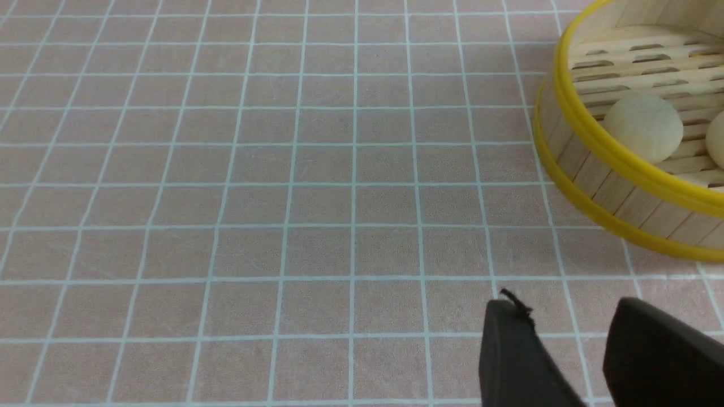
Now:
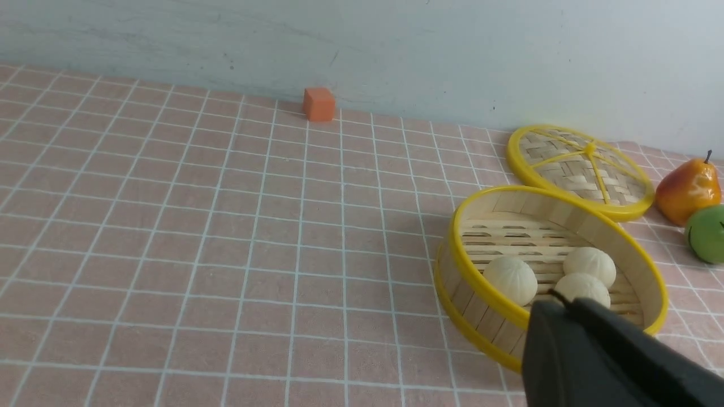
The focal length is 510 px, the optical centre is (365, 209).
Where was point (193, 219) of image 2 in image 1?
[226, 87]
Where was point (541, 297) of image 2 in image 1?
[688, 145]
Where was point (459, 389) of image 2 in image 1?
[569, 276]
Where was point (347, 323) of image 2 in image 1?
[420, 202]
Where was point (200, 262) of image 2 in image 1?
[239, 142]
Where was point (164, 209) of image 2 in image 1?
[192, 79]
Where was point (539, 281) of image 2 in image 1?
[685, 123]
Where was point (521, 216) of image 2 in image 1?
[658, 29]
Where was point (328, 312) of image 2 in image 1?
[396, 191]
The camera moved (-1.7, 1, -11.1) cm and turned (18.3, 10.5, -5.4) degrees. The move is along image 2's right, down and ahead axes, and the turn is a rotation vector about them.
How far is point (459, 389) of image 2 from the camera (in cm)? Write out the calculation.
In image 1: (569, 276)
Lens distortion: small
With the camera's turn undone = (569, 276) rotated by (-18.3, -10.5, 5.4) degrees = (466, 463)
Disparity in y = 463 - 389 = 74 px
Pixels from centre = 463 - 209 = 254 px
Depth = (focal length × move down - pixels from centre × move ahead) / disparity = (510 × 1 - 254 × (-11.1)) / 74 = (510 - (-2819.4)) / 74 = 3329.4 / 74 = 45.0 cm
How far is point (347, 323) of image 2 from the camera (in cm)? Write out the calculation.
In image 1: (420, 202)
Lens distortion: small
With the camera's turn undone = (420, 202) rotated by (-18.3, -10.5, 5.4) degrees = (318, 371)
Disparity in y = 371 - 323 = 48 px
Pixels from centre = 371 - 209 = 162 px
Depth = (focal length × move down - pixels from centre × move ahead) / disparity = (510 × 1 - 162 × (-11.1)) / 48 = (510 - (-1798.2)) / 48 = 2308.2 / 48 = 48.1 cm
